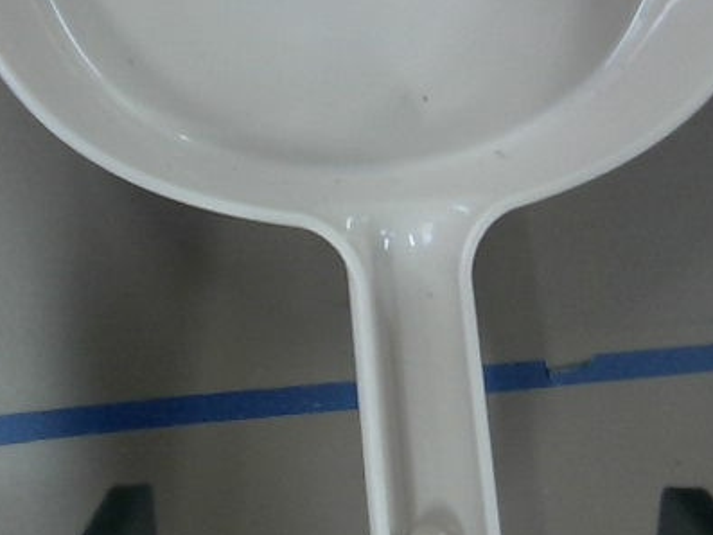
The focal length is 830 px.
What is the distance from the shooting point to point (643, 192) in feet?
0.919

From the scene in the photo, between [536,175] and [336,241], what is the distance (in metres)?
0.071

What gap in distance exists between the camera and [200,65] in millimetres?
254

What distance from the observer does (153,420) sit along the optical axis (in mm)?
268

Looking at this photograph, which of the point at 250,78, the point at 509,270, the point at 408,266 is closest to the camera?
the point at 408,266

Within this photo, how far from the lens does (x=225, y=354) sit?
0.269m

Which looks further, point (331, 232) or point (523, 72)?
point (523, 72)

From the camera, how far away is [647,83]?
0.847 ft

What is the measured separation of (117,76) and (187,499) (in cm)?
13.6

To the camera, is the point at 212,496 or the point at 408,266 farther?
the point at 212,496

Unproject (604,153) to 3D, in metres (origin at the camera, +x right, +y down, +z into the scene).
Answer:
(0.074, -0.034, 0.251)

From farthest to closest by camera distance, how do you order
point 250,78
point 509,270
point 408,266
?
1. point 509,270
2. point 250,78
3. point 408,266

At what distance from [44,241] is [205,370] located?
6.6 centimetres

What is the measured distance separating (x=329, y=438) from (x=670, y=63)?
159 mm

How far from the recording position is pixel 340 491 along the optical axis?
0.275 m

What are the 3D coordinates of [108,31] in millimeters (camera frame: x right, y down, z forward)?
(-74, -70, 248)

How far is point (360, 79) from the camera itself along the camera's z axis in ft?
0.863

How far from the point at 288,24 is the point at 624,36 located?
10.7cm

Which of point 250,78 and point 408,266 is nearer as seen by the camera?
point 408,266

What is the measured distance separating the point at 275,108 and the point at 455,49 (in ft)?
0.199

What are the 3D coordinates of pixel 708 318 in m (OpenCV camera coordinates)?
(0.119, 0.017, 0.284)

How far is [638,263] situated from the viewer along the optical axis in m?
0.281

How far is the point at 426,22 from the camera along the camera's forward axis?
0.874 ft
